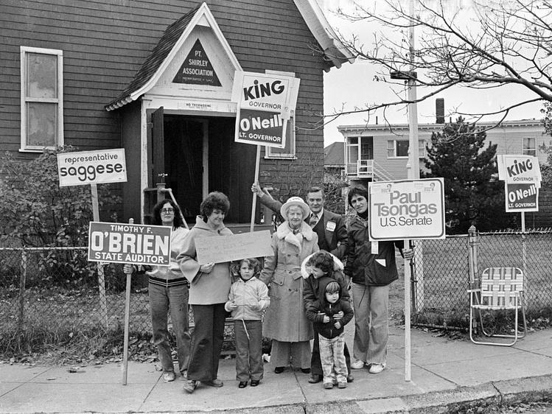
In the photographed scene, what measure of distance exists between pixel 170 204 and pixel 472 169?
2400 centimetres

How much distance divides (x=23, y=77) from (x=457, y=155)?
20910mm

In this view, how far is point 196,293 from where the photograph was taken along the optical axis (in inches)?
219

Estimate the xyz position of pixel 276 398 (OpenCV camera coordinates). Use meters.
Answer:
(0.01, 1.76, 5.25)

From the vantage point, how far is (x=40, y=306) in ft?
27.8

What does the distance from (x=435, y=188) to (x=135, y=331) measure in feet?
13.1

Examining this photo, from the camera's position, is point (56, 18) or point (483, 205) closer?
point (56, 18)

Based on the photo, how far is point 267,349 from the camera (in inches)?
266

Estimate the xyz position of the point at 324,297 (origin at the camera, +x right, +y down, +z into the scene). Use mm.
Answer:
(466, 865, 5495)

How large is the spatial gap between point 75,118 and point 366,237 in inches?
336

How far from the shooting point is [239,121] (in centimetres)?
665

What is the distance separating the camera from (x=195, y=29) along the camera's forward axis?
12.0 meters

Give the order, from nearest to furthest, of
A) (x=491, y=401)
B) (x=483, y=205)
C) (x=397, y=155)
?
(x=491, y=401) → (x=483, y=205) → (x=397, y=155)

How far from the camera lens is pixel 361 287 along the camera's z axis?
6259 mm

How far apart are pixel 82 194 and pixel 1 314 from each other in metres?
2.87

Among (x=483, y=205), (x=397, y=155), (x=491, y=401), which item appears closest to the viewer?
(x=491, y=401)

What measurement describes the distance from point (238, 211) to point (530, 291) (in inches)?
245

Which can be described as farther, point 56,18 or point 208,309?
point 56,18

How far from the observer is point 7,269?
10529 millimetres

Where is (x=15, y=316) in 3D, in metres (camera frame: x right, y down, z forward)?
(-3.46, 1.45, 7.67)

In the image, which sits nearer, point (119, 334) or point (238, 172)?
point (119, 334)

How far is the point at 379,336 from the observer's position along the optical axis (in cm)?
607

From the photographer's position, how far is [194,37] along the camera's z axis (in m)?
12.0
